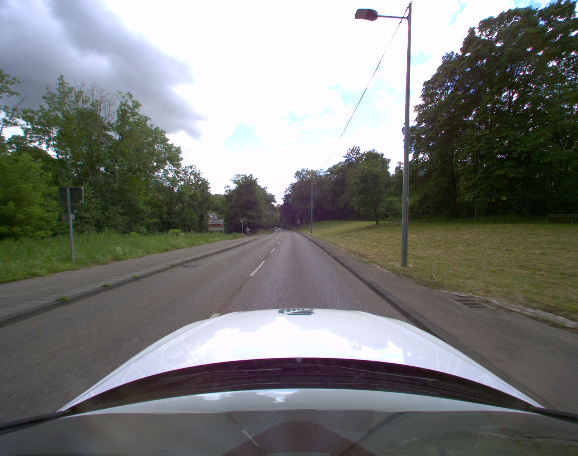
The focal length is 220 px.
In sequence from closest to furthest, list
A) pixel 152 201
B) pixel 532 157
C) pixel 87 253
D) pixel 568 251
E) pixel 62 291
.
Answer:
1. pixel 62 291
2. pixel 568 251
3. pixel 87 253
4. pixel 532 157
5. pixel 152 201

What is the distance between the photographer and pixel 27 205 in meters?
17.2

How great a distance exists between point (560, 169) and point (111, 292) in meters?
29.6

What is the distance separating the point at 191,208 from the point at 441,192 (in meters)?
60.0

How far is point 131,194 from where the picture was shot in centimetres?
3185

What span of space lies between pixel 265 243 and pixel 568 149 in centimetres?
2329

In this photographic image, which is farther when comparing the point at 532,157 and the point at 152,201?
the point at 152,201

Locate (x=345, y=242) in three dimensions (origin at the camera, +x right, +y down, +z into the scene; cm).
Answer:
(382, 115, 1565)

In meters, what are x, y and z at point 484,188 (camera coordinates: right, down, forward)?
(15.99, -3.18, 18.12)

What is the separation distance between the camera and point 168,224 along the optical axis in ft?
167

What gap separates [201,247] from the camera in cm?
1549

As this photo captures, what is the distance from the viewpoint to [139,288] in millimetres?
5565

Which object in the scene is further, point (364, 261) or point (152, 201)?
point (152, 201)

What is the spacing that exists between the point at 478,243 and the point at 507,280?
5.68 m

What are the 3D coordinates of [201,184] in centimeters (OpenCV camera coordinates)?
(-2566, -1160, 6045)

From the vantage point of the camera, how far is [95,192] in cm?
2689

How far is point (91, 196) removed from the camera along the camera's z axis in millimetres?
23810

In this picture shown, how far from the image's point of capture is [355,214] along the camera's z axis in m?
61.9

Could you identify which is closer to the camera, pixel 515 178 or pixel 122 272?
pixel 122 272

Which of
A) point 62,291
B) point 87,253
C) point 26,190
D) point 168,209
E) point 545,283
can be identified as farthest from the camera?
point 168,209

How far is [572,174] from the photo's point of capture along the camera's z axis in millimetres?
16535

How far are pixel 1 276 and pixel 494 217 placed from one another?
102 ft

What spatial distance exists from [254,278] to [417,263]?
212 inches
